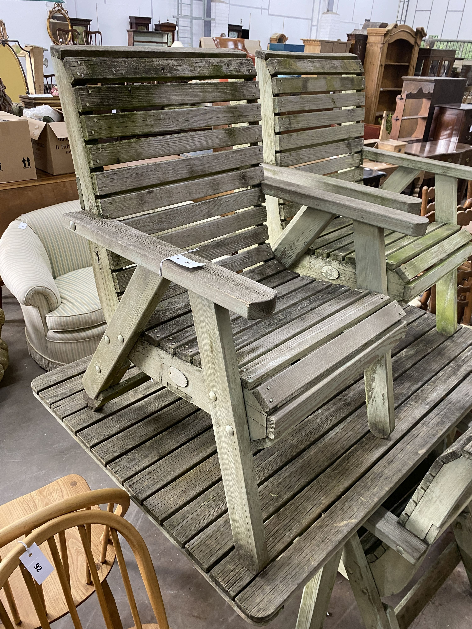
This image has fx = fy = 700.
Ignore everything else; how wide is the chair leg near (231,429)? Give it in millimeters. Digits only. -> 64
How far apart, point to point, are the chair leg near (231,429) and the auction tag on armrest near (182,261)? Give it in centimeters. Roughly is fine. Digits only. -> 33
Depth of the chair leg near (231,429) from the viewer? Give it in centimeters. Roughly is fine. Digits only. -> 133
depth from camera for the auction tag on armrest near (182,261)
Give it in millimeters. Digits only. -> 1326
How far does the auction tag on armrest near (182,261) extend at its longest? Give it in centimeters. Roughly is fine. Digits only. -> 8
